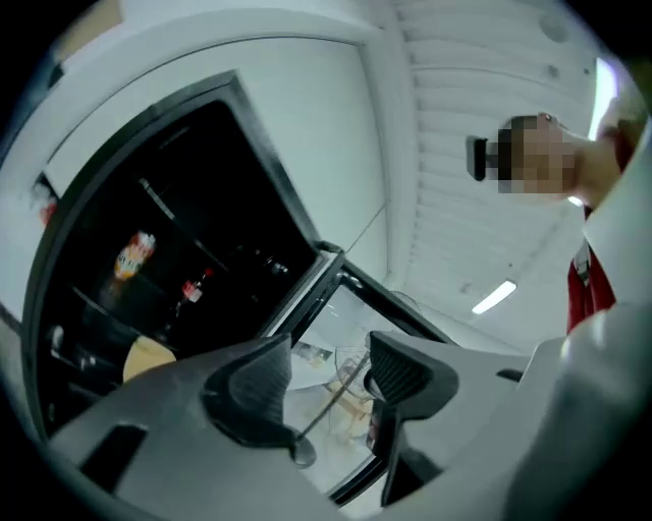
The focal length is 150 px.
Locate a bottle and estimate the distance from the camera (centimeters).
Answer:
(194, 289), 32.5 centimeters

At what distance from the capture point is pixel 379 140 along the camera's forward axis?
4.773 ft

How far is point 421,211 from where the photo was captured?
2.19 meters

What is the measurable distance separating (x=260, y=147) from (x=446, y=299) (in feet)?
14.87

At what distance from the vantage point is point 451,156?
4.323 feet

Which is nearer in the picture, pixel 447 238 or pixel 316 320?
pixel 316 320

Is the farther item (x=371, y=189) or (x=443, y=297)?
(x=443, y=297)

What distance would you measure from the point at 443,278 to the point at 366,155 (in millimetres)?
2992

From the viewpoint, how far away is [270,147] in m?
0.19

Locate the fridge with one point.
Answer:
(153, 203)

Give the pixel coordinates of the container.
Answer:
(149,356)

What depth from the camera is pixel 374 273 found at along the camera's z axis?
112.94 inches

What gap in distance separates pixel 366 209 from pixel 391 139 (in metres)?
0.87

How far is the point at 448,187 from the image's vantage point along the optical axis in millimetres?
1631

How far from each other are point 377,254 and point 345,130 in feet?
6.56

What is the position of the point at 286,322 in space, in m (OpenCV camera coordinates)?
(-0.076, 0.116, 0.266)

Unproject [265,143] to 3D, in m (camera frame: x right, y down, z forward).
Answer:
(-0.091, -0.167, 0.184)

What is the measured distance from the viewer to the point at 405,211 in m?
2.12

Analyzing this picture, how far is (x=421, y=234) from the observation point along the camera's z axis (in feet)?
8.30

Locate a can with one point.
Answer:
(133,254)
